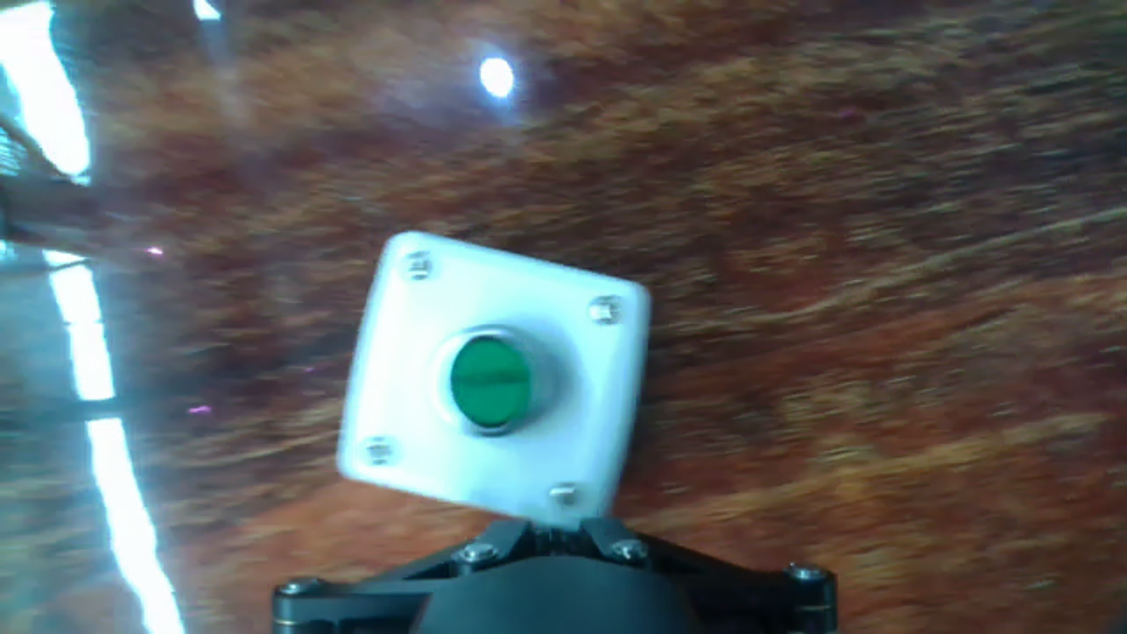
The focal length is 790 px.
How far into the scene is the green button located at column 490, row 375, counting from the camera?
205 mm

How wide is the green button located at column 490, row 375, so I know how far to open the claw?
20 mm

